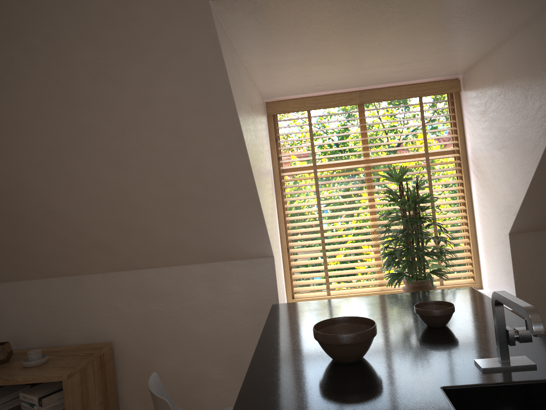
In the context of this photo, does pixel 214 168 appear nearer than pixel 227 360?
Yes

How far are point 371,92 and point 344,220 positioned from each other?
3.19 ft

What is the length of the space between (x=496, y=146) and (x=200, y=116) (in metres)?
1.91

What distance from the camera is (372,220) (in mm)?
3625

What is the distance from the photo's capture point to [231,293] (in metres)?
3.04

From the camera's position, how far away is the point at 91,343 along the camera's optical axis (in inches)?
123

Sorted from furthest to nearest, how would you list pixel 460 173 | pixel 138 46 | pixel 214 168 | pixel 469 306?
1. pixel 460 173
2. pixel 214 168
3. pixel 469 306
4. pixel 138 46

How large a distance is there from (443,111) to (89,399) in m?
3.09

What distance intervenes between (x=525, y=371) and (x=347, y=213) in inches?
88.7

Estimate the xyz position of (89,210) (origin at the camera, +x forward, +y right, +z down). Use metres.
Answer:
(2.61, -1.01, 0.14)

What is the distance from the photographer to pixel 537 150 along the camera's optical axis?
2412 mm

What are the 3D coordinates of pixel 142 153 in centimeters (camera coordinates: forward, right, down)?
(229, -63, -15)

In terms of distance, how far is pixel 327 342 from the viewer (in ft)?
4.80

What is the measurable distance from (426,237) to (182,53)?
1913 millimetres

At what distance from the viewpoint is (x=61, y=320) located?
10.3ft

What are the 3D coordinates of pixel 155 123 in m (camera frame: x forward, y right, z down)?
(2.14, -0.53, -0.28)

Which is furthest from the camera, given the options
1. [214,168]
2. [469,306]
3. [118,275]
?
[118,275]

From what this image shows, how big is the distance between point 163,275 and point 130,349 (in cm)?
53

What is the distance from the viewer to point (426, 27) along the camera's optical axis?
89.2 inches

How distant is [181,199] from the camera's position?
2.56m

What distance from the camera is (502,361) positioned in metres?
1.34

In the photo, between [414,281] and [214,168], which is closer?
[214,168]

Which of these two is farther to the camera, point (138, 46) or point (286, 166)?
point (286, 166)
